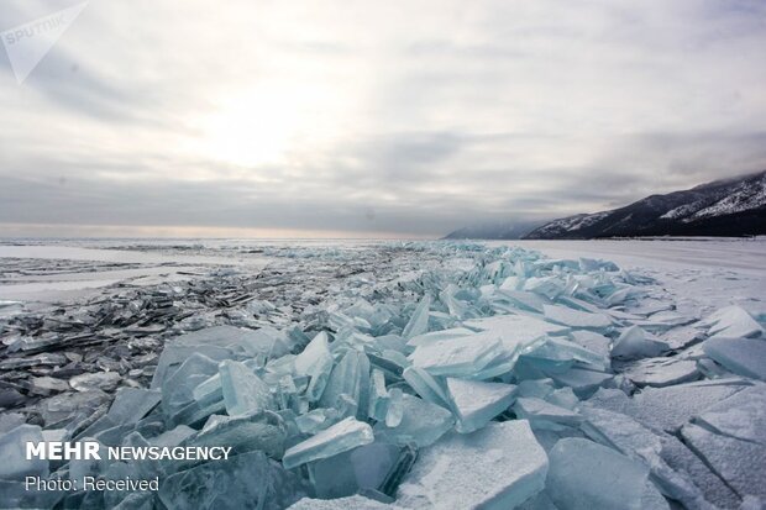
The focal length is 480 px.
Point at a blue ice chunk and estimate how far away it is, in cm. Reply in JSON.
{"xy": [517, 330], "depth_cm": 325.7}
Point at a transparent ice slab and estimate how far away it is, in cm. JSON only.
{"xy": [329, 442], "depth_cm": 205.3}
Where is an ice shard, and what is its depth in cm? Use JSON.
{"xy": [457, 355], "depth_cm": 275.3}
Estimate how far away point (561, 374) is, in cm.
280.2
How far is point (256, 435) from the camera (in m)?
2.11
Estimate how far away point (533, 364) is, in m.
2.79
